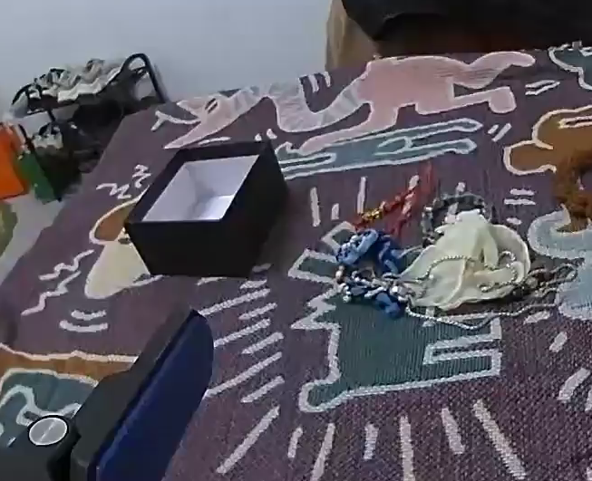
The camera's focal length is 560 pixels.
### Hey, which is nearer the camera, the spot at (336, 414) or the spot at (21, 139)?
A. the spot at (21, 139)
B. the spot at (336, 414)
B

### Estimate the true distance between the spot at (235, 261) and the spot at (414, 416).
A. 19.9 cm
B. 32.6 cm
A

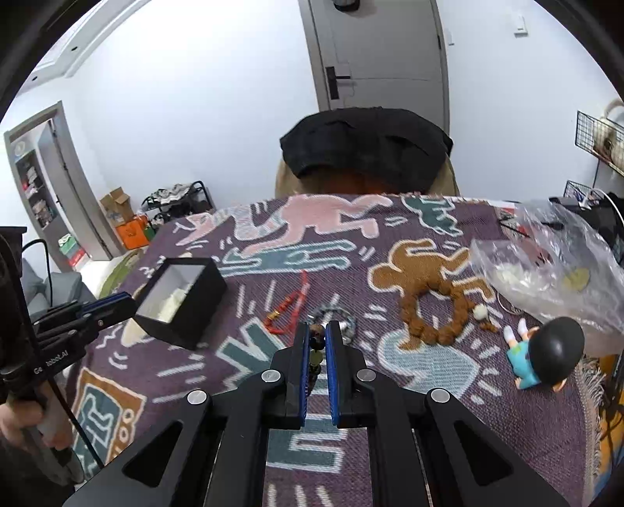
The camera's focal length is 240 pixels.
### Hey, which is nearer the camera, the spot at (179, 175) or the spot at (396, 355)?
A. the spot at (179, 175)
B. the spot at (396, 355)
B

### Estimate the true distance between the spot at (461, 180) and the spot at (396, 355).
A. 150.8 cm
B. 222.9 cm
A

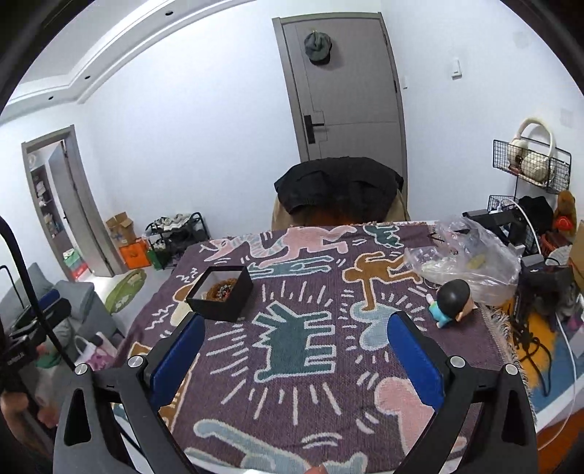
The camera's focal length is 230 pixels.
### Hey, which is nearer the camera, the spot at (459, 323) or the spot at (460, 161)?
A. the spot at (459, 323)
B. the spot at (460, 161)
A

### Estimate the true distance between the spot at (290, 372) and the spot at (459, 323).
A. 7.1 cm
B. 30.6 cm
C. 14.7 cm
B

